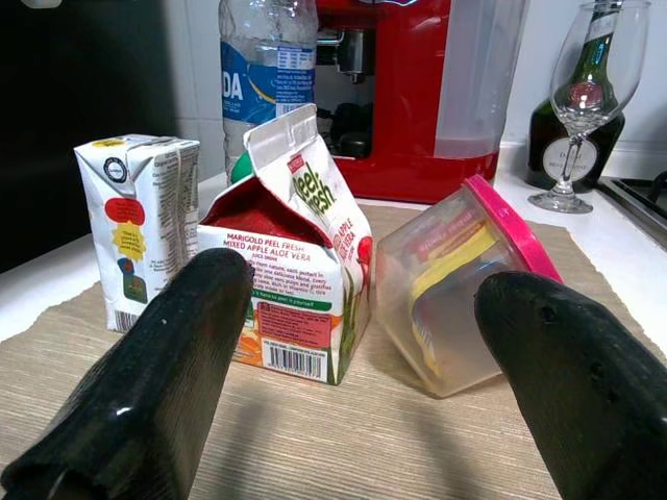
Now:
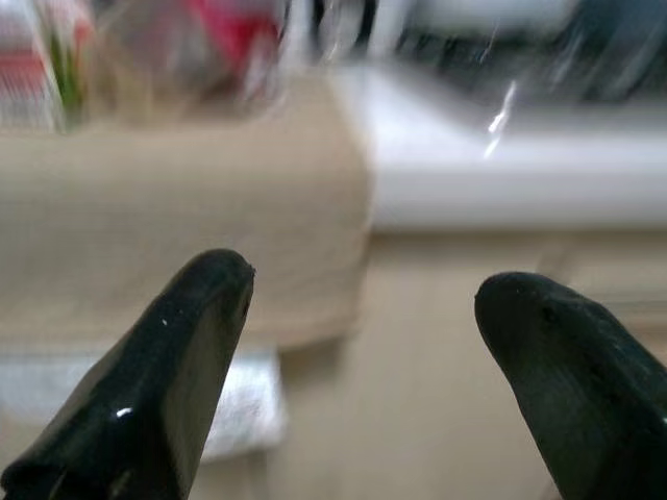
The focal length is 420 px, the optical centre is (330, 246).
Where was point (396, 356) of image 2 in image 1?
out of view
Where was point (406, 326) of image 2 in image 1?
out of view
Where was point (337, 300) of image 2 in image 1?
out of view
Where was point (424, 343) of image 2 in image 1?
out of view
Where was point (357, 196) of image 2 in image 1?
out of view
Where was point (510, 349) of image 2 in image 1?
on the gripper
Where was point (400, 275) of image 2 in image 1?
out of view
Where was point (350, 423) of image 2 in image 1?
out of view
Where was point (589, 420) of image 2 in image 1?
on the gripper
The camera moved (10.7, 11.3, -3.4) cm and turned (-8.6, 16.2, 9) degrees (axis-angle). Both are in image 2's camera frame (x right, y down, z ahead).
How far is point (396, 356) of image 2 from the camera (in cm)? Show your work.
In image 1: out of view, so can't triangulate
Estimated depth ≈ 30.1 cm
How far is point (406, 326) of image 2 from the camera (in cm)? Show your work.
In image 1: out of view, so can't triangulate
Estimated depth ≈ 28.4 cm
